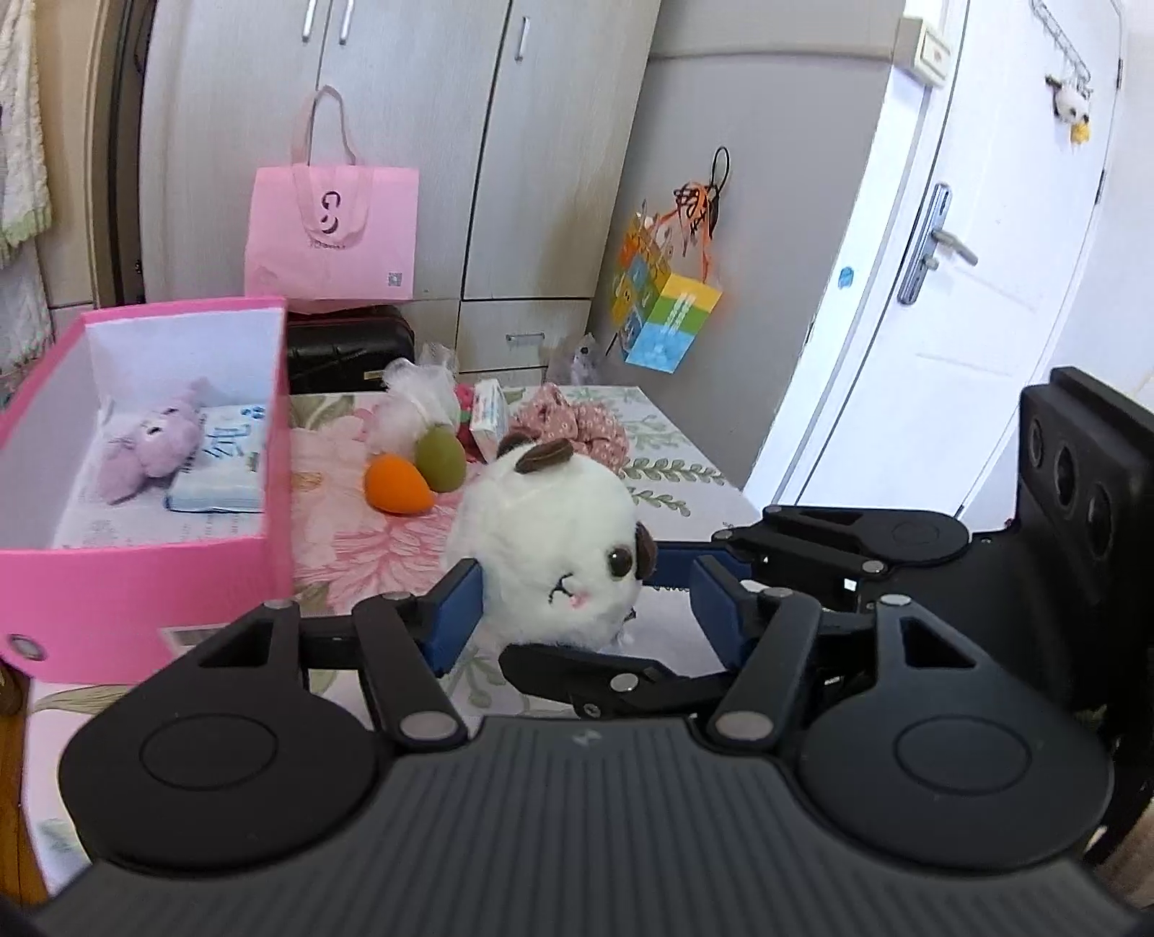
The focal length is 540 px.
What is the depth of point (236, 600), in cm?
20.2
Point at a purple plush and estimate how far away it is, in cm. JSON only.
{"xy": [148, 450], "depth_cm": 29.9}
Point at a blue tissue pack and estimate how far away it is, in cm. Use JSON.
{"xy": [223, 468], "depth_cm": 33.6}
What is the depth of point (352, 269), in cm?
86.1
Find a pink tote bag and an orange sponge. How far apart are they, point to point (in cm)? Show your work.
Pink tote bag: at (332, 231), depth ≈ 83.0 cm
Orange sponge: at (396, 486), depth ≈ 36.4 cm
Offset across the image ≈ 51.5 cm
Depth offset = 83.0 − 36.4 = 46.6 cm
Straight-line distance = √(offset across the image² + depth offset²) = √(51.5² + 46.6²) = 69.5 cm
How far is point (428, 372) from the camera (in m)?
0.43
